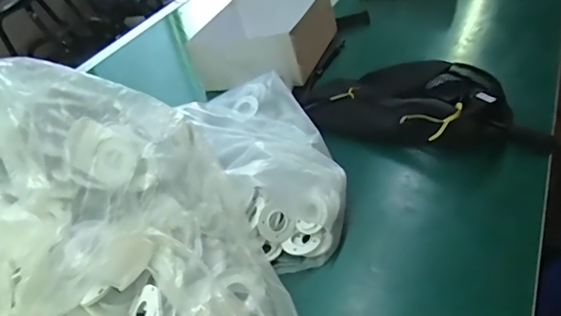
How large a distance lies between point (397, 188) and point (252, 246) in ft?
0.641

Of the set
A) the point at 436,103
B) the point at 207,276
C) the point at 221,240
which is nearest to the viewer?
the point at 207,276

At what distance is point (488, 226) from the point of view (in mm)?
515

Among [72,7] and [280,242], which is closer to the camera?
[280,242]

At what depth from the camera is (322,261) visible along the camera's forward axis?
49.3cm

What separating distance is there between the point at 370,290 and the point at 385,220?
0.097 m

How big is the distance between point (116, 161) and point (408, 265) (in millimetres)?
329

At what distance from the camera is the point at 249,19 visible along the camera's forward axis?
1.013 m

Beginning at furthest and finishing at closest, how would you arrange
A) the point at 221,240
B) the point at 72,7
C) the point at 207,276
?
the point at 72,7 → the point at 221,240 → the point at 207,276

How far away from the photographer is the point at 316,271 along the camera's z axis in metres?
0.488

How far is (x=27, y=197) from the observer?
1.371 feet

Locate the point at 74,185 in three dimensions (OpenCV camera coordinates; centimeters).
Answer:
(-21.7, 2.9, 48.6)

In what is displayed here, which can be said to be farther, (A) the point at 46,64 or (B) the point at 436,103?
(B) the point at 436,103

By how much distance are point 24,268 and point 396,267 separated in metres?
0.340

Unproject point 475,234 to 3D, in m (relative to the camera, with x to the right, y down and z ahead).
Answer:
(0.211, 0.084, 0.506)

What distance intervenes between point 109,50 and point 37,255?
155.3 centimetres

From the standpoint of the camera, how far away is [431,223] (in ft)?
1.712

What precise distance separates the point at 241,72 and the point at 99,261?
453 millimetres

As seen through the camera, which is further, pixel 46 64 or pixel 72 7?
pixel 72 7

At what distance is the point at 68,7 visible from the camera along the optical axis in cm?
189.6

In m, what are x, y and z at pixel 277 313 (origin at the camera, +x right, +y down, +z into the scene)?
(-0.003, 0.149, 0.444)

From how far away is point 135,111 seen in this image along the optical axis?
1.792 ft

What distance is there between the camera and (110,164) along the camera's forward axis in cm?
50.5
